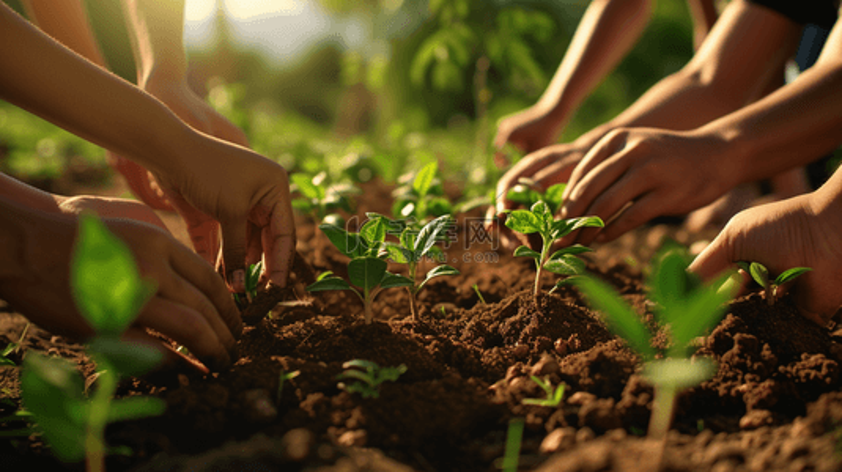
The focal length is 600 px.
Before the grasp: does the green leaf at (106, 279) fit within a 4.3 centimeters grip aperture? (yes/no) Yes
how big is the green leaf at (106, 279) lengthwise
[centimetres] ~4.9 centimeters
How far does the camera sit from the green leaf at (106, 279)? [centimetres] ~23.7 centimeters
